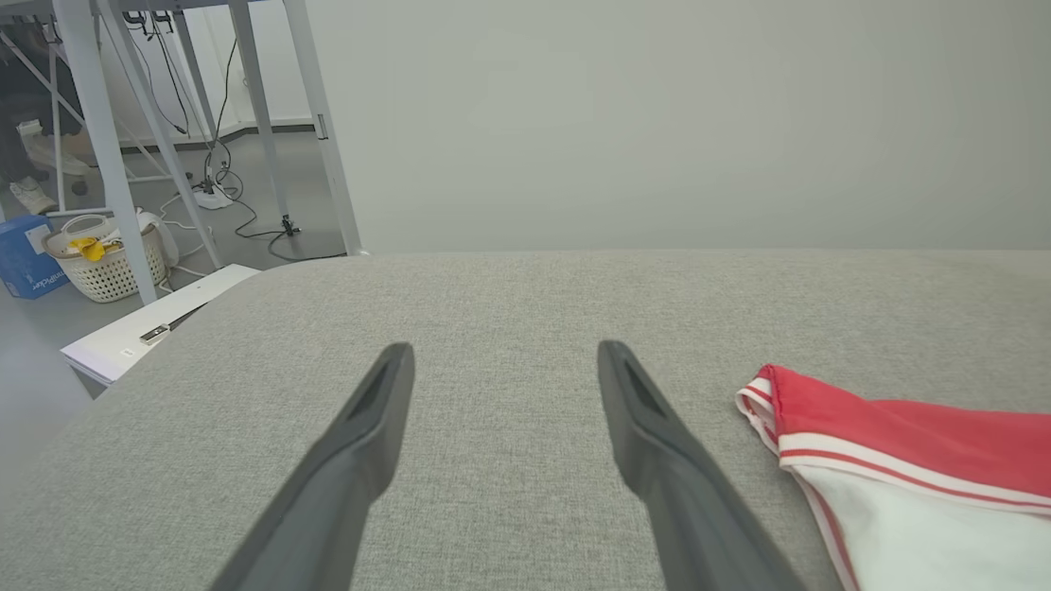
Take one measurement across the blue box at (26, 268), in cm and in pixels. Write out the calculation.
Actual span ~ 22.3 cm
Edges: (9, 221), (37, 297)
Span in the image = sqrt((37 - 9)**2 + (297 - 221)**2) = 81 px
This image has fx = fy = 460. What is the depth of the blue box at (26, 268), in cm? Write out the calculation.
Depth = focal length * actual span / span in the image = 460 * 22.3 / 81 = 126.6 cm
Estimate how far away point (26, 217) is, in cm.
123.0
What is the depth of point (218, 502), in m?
0.22
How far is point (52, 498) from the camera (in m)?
0.23
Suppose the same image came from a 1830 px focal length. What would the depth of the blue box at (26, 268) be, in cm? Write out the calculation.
Depth = focal length * actual span / span in the image = 1830 * 22.3 / 81 = 503.8 cm
